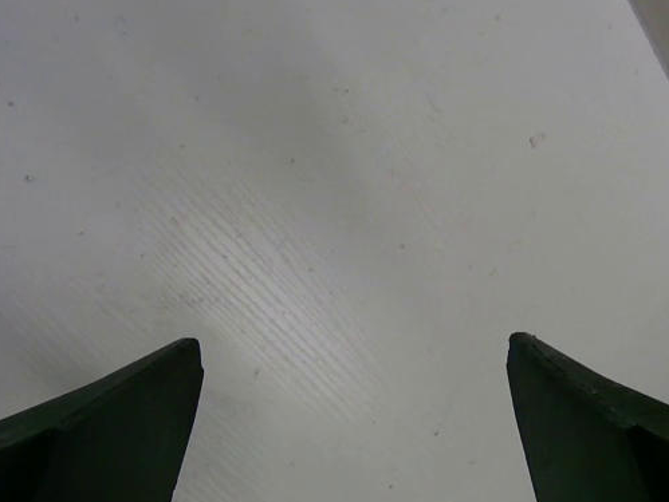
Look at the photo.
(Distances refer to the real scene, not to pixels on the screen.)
<question>Now find how far the point at column 503, row 309 is from the point at column 156, row 220. Reply in plain English.</question>
<answer>Close to 0.236 meters.</answer>
<question>The point at column 503, row 309 — depth? Reply in plain English.</question>
<answer>Estimated at 0.368 meters.</answer>
<question>How far is the point at column 256, row 275 from me, looking through this camera? Reply in plain English.</question>
<answer>About 0.297 meters.</answer>
